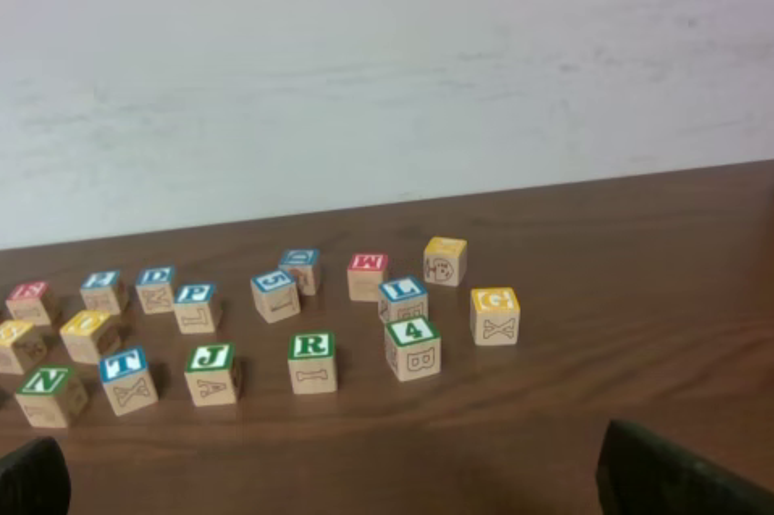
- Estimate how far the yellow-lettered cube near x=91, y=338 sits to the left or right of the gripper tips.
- 6.9 in left
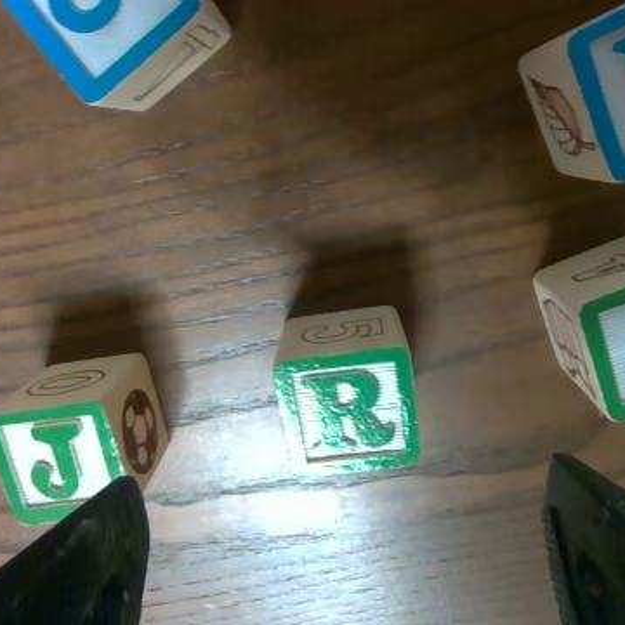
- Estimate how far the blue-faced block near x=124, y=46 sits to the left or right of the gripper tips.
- 1.5 in left
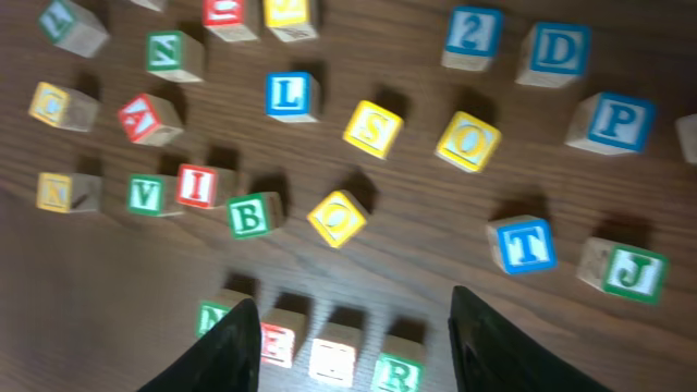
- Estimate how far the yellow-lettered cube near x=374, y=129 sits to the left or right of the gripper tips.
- 0.7 in right
